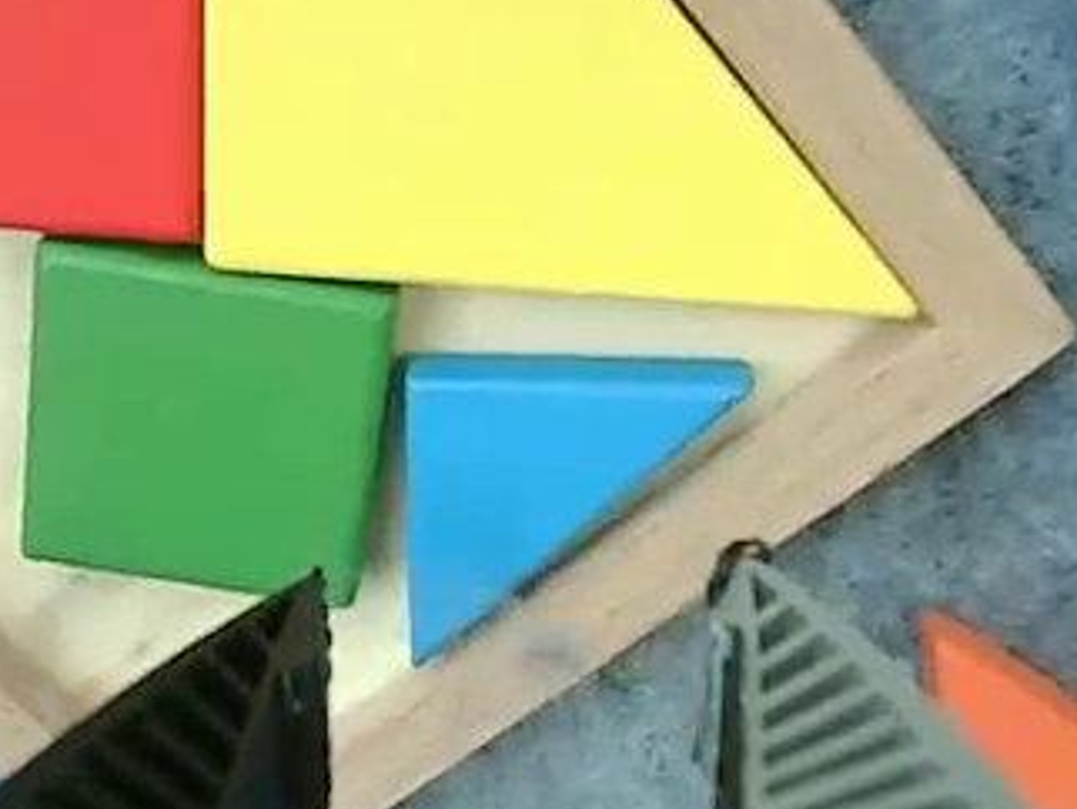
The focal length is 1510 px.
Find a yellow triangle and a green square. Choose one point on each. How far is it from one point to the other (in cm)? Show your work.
Yellow triangle: at (463, 95), depth ~ 13.9 cm
Green square: at (202, 402), depth ~ 15.2 cm
Offset in the image plane ~ 3.8 cm
Depth offset = 15.2 - 13.9 = 1.3 cm
Total distance = sqrt(offset in the image plane**2 + depth offset**2) = sqrt(3.8**2 + 1.3**2) = 4.0 cm
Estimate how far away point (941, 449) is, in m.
0.160
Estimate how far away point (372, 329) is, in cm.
14.8
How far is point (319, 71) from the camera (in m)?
0.138
